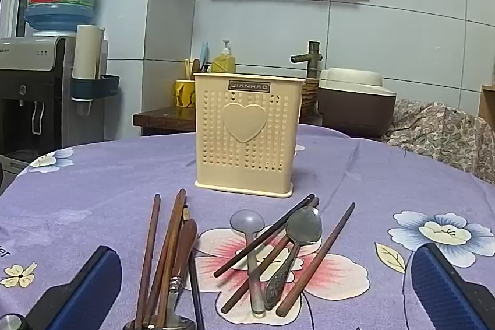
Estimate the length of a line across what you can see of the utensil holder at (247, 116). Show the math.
Physical size ≈ 13.0 cm
Edges: (196, 131), (295, 138)
Size in pixels = √((295 − 196)² + (138 − 131)²) = 99 px
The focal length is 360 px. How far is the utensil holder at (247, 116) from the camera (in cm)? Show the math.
Depth = focal length × physical size ÷ size in pixels = 360 × 13.0 ÷ 99 = 47.3 cm
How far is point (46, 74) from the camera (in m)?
0.93
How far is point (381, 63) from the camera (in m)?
1.40
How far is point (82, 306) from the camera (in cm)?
8.1
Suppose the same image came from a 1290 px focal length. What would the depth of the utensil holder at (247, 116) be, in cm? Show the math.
Depth = focal length × physical size ÷ size in pixels = 1290 × 13.0 ÷ 99 = 169.4 cm
